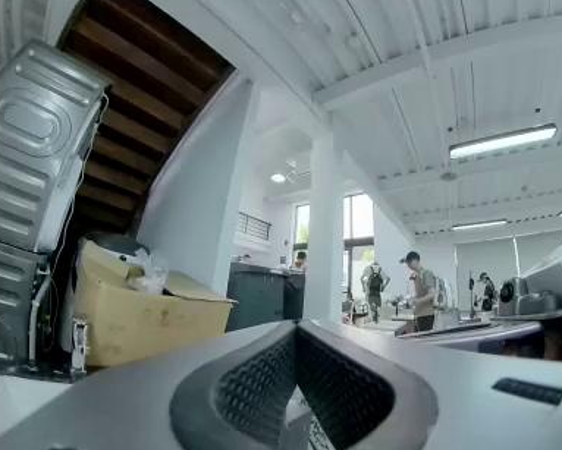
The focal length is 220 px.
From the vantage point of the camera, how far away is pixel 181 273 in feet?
4.293

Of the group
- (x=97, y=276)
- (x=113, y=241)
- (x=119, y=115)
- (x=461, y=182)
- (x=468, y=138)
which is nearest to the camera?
(x=97, y=276)

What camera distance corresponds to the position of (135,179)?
6.741 ft

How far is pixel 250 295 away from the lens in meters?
1.458

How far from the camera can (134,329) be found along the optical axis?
629mm

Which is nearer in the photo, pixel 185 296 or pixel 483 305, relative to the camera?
pixel 185 296

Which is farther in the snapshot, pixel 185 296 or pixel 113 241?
pixel 113 241

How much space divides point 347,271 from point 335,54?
12.353 ft

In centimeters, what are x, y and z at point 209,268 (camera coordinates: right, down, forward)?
(-39.6, 24.4, 118.5)

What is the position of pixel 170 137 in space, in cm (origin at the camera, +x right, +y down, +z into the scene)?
(-104.5, -82.6, 189.1)

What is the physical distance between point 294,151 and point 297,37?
81.59 inches

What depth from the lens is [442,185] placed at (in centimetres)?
334.1

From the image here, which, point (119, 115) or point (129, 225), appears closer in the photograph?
point (119, 115)

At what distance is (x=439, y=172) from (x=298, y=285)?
276.9 centimetres

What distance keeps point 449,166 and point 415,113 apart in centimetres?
98.5

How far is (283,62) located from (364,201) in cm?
354.4

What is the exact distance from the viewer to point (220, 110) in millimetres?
1798

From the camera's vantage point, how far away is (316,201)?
1.985m

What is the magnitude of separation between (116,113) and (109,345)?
1826mm

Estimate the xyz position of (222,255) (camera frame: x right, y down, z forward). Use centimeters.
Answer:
(-32.4, 17.1, 120.0)

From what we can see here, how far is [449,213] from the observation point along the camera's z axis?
13.494 feet

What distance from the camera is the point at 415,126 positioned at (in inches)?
86.49

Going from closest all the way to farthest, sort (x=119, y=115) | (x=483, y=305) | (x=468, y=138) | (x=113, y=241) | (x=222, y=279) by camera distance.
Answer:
(x=222, y=279)
(x=113, y=241)
(x=119, y=115)
(x=468, y=138)
(x=483, y=305)
